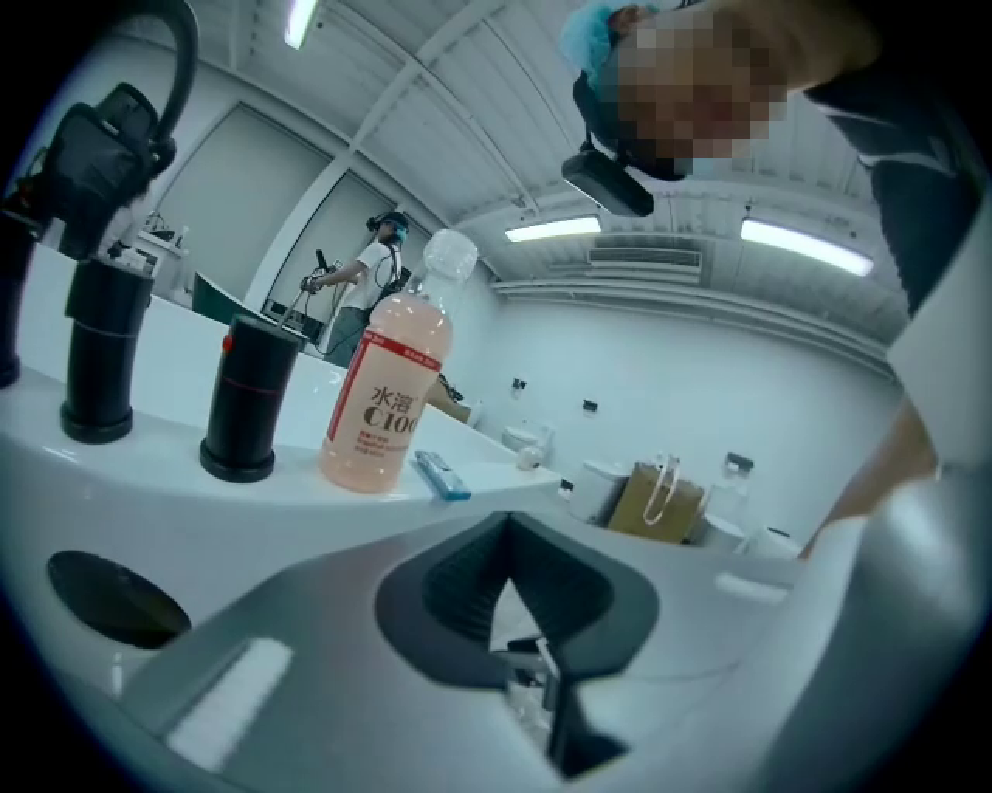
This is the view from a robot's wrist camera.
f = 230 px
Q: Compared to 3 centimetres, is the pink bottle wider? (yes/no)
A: yes
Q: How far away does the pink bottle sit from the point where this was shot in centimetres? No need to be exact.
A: The pink bottle sits about 14 centimetres away.
